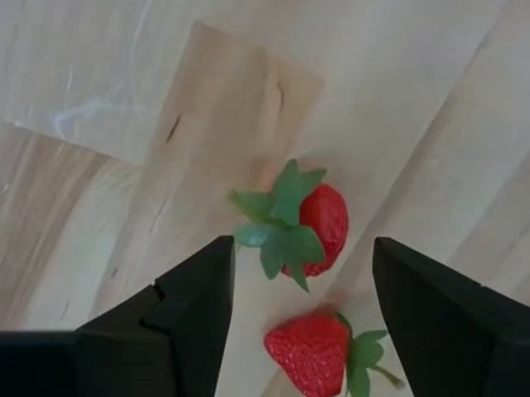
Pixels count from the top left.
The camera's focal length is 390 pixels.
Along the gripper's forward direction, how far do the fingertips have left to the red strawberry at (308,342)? Estimated 2.4 cm.
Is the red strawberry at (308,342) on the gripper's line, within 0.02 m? no
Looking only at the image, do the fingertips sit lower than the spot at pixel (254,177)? Yes.
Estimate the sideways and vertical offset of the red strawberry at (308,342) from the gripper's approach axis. The gripper should go 0.5 cm to the right and 5.3 cm down.
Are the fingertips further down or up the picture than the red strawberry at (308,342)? The fingertips are further up in the picture.
